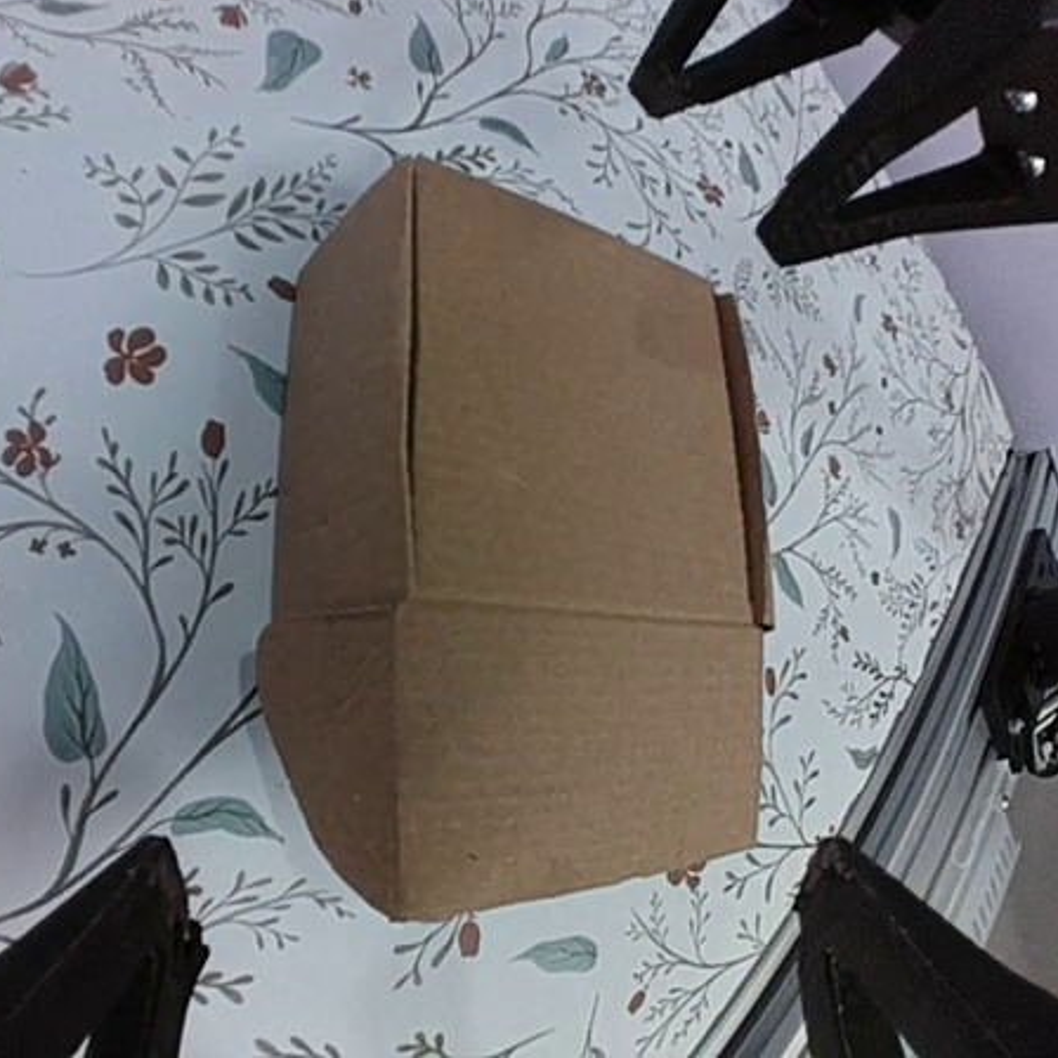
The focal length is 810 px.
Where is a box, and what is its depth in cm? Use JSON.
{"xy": [511, 650], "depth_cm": 15.0}
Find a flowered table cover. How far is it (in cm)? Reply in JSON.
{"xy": [55, 154], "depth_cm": 18.3}
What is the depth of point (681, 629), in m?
0.180
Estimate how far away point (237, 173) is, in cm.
21.4
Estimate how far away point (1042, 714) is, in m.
0.417
